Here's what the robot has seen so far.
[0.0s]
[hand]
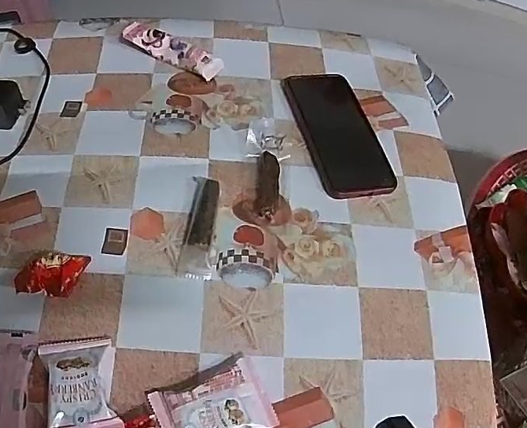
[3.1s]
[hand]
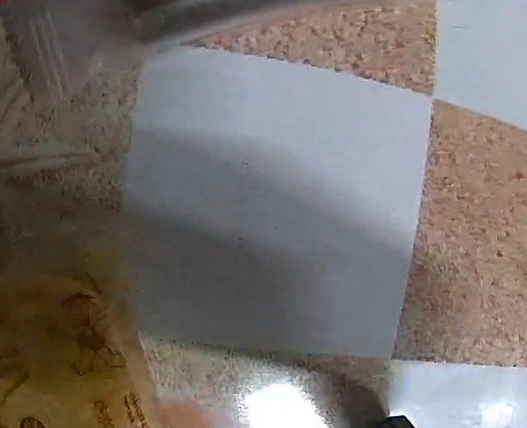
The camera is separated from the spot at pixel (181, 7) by 9.7 cm.
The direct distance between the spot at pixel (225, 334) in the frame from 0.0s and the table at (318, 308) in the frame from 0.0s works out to 8.2 cm.
